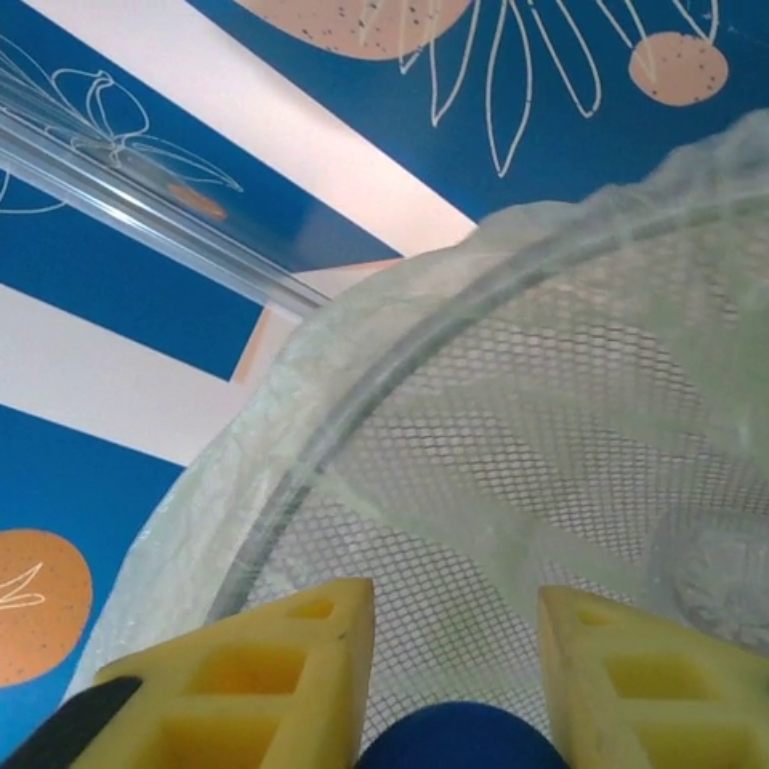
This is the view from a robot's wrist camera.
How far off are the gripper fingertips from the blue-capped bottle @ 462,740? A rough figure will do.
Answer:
Distance is 1 inch.
